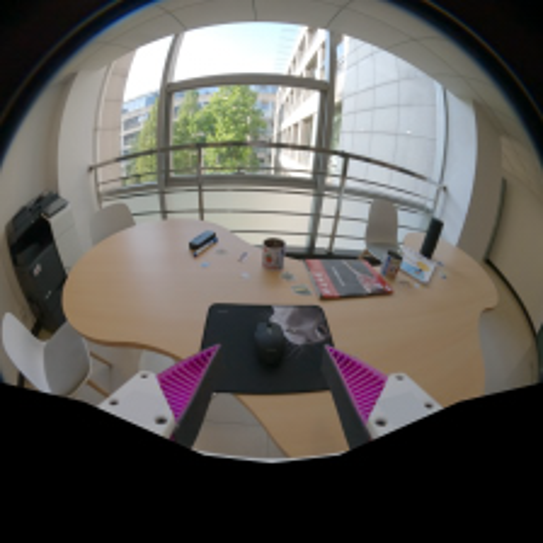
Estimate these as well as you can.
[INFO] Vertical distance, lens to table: 39.6 cm
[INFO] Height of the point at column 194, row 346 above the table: 0.0 cm
